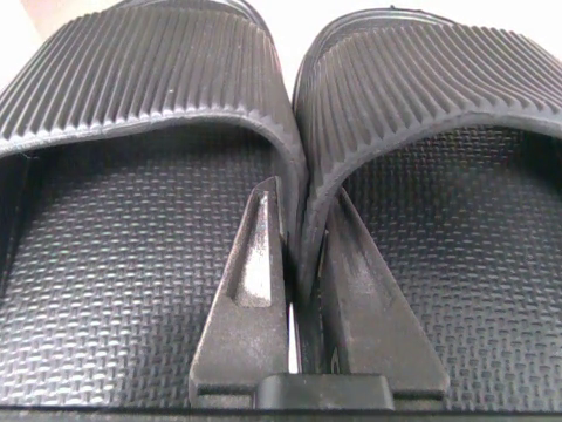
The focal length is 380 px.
The straight-line distance between the surface at 200,244 and the surface at 376,213 is 0.067 m.
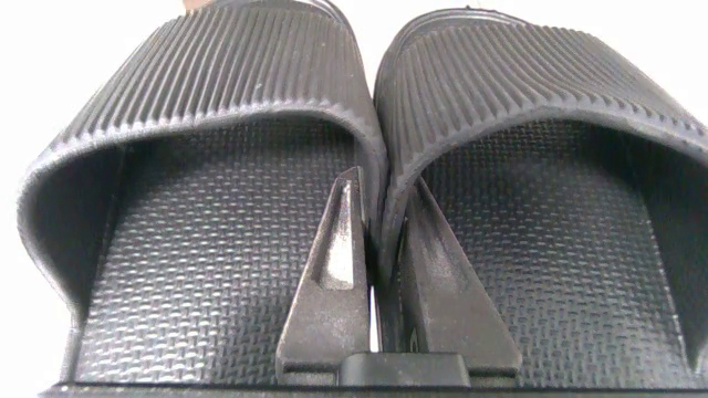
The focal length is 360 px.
The straight-line distance between the surface at 516,187 and the surface at 480,230 is 0.027 m.
